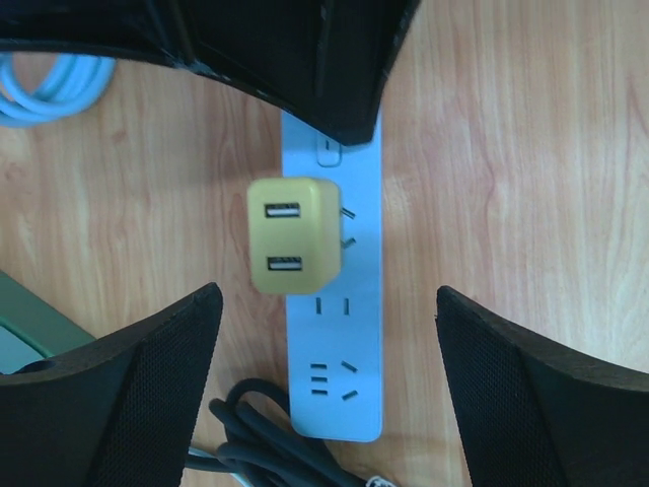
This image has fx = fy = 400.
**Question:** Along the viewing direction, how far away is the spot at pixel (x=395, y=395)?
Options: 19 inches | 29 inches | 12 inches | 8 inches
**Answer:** 8 inches

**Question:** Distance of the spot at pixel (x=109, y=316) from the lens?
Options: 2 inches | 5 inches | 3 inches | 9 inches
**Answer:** 9 inches

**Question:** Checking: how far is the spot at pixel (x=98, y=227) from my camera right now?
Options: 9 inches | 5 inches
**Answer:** 9 inches

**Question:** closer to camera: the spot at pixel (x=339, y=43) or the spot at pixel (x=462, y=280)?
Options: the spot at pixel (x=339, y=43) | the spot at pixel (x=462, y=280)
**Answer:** the spot at pixel (x=339, y=43)

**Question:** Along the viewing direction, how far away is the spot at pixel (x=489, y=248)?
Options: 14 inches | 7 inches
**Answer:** 7 inches

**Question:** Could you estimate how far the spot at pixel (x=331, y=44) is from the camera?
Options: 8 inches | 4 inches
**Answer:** 4 inches

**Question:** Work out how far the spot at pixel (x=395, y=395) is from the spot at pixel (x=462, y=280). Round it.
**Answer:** 3 inches

